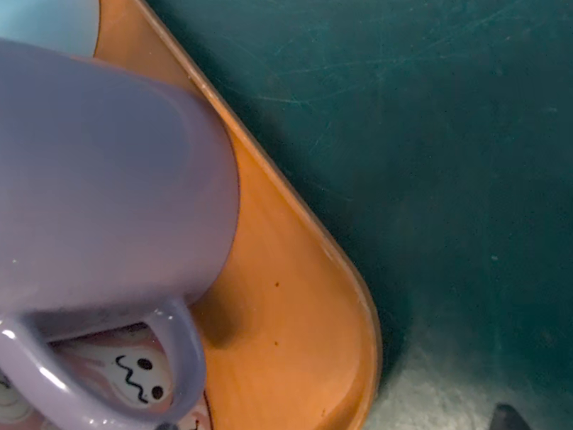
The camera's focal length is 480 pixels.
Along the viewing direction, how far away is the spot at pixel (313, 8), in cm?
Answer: 16.1 cm
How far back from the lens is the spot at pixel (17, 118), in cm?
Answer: 11.3 cm
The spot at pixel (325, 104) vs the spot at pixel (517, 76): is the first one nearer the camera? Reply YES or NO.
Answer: NO
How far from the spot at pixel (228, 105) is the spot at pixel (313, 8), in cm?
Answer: 4.6 cm
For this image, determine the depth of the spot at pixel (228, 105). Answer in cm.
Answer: 18.0 cm
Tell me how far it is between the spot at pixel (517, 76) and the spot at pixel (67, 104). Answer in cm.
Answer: 12.1 cm
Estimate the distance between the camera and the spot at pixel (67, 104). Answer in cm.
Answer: 12.4 cm
